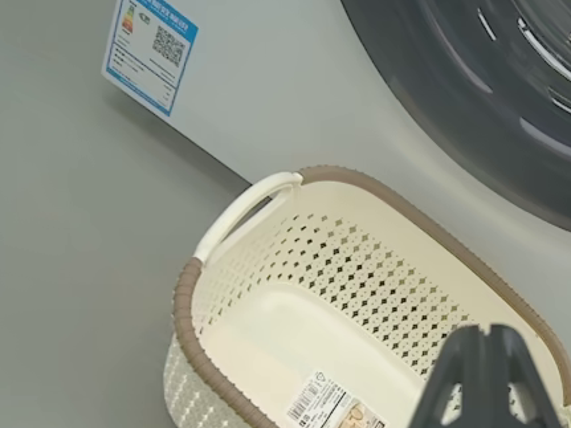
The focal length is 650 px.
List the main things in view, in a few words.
Cream basket, white appliance with round dark door, labels, black gripper
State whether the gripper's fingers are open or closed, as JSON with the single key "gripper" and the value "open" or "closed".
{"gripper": "closed"}
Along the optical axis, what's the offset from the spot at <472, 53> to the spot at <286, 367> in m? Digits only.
0.161
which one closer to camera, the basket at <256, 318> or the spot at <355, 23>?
spot at <355, 23>
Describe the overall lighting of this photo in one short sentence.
The scene is lit evenly and softly, with a few bright reflections on the glossy dark surface.
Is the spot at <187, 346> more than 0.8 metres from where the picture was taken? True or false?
False.
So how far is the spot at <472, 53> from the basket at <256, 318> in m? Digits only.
0.303
